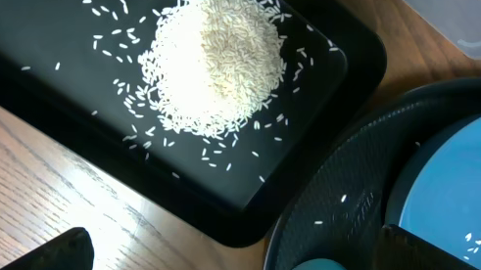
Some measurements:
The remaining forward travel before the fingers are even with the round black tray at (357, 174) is 0.161 m.
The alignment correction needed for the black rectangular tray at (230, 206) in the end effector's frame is 0.003 m to the left and 0.102 m down.
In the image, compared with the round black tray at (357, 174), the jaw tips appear lower.
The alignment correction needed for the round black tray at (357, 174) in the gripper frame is 0.107 m to the right and 0.084 m down.
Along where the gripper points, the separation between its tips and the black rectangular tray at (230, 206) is 0.141 m.
